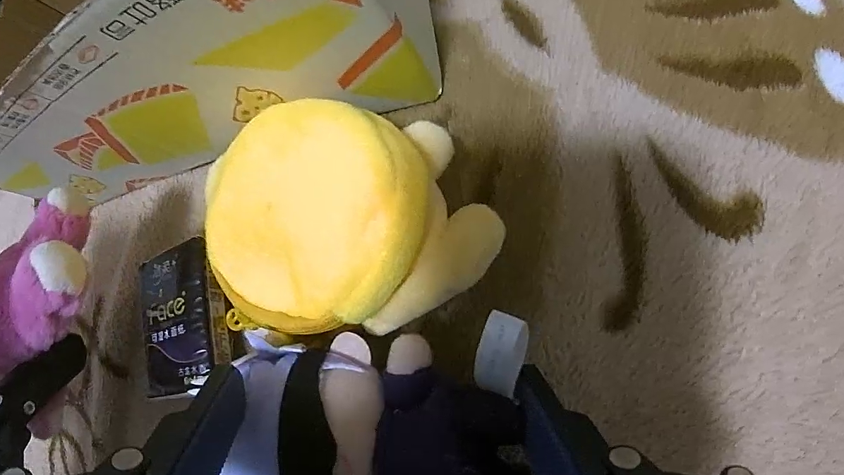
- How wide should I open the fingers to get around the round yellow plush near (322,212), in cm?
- 6.4 centimeters
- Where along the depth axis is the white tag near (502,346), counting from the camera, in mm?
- 105 millimeters
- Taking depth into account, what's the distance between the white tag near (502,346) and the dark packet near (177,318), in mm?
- 128 millimeters
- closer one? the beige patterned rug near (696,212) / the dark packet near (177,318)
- the beige patterned rug
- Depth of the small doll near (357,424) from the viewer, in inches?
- 4.3 inches
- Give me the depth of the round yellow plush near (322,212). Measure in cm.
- 12.0 centimeters
